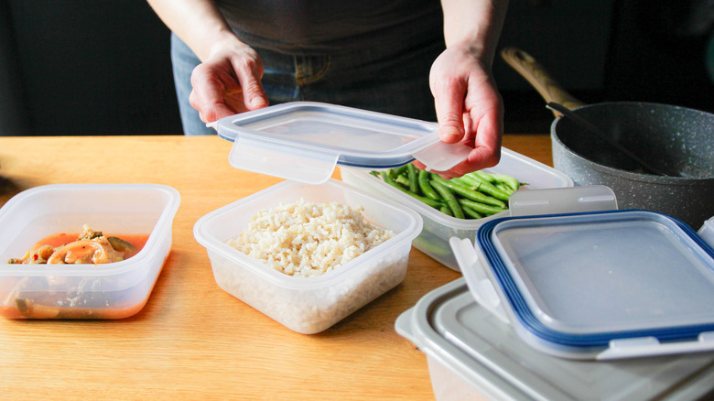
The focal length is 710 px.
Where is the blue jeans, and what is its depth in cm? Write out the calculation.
Location: (330, 79)
Endpoints: (175, 82), (427, 77)
Size in pixels = √((427 − 175)² + (82 − 77)²) = 252 px
Real size ≈ 29.9 cm
Distance = focal length × real size / size in pixels = 710 × 29.9 / 252 = 84.2 cm
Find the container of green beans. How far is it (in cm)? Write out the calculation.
Location: (456, 196)
Endpoints: (342, 179), (571, 185)
Size in pixels = √((571 − 342)² + (185 − 179)²) = 229 px
Real size ≈ 20.5 cm
Distance = focal length × real size / size in pixels = 710 × 20.5 / 229 = 63.6 cm
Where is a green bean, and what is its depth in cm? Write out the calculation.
Location: (469, 192)
Endpoints: (431, 177), (505, 207)
Size in pixels = √((505 − 431)² + (207 − 177)²) = 80 px
Real size ≈ 7.2 cm
Distance = focal length × real size / size in pixels = 710 × 7.2 / 80 = 63.9 cm
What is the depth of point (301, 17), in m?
0.768
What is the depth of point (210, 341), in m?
0.506
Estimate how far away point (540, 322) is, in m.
0.377
